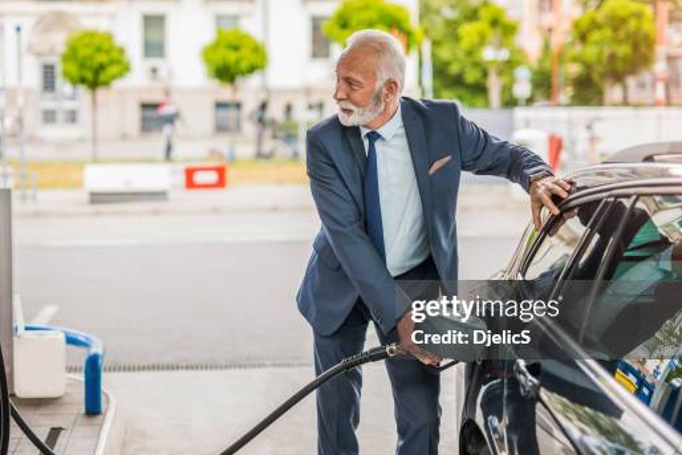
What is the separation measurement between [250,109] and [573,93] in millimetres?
32427

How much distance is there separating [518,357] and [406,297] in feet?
1.96

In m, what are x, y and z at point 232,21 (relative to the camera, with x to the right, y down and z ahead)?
(-4.47, -8.50, 48.61)

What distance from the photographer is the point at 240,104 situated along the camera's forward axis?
48606 mm

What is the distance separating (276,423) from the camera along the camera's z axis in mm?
6244

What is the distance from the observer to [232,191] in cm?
2341

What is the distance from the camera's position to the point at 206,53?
38.8 m

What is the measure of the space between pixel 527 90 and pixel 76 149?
20.6 m

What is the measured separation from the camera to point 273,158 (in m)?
39.0

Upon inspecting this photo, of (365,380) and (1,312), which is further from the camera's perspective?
(365,380)

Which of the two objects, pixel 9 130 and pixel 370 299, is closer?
pixel 370 299

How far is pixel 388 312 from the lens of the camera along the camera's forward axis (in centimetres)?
370

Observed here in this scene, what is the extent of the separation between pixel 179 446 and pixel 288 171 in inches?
996

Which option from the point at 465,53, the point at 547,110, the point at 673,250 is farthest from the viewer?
the point at 465,53

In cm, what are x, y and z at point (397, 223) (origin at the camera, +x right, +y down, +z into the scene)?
(19, -1, 397)

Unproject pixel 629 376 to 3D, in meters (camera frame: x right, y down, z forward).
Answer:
(0.65, 0.34, 2.67)

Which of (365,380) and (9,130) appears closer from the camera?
(365,380)

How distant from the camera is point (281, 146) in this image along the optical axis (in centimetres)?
4098

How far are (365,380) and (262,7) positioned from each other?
42526 millimetres

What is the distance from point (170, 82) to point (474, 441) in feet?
144

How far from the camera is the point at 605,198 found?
122 inches

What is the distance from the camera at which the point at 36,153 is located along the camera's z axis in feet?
142

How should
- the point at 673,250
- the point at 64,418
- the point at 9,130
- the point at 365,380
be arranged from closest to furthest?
1. the point at 673,250
2. the point at 64,418
3. the point at 365,380
4. the point at 9,130
